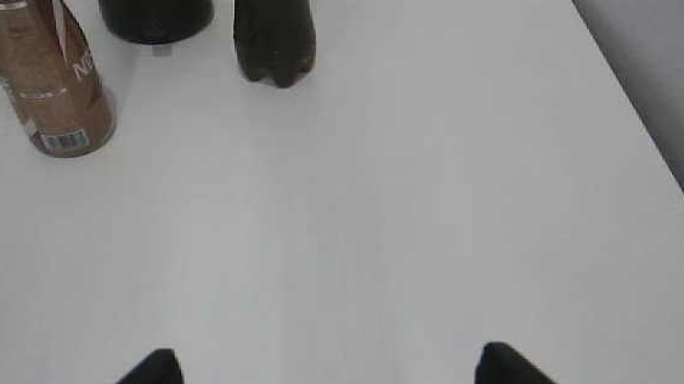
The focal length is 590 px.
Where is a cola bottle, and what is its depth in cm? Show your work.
Location: (272, 29)
Opposite edges: (235, 43), (315, 43)
Span in pixels = 315 - 235 = 80 px
Physical span ~ 5.4 cm
Distance from the camera = focal length * physical span / span in pixels = 590 * 5.4 / 80 = 39.8 cm
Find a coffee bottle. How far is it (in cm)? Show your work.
Location: (38, 49)
Opposite edges: (5, 89), (91, 56)
Span in pixels = sqrt((91 - 5)**2 + (89 - 56)**2) = 92 px
Physical span ~ 5.2 cm
Distance from the camera = focal length * physical span / span in pixels = 590 * 5.2 / 92 = 33.3 cm
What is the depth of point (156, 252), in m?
0.34
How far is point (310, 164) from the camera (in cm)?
38.1
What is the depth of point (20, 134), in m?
0.40
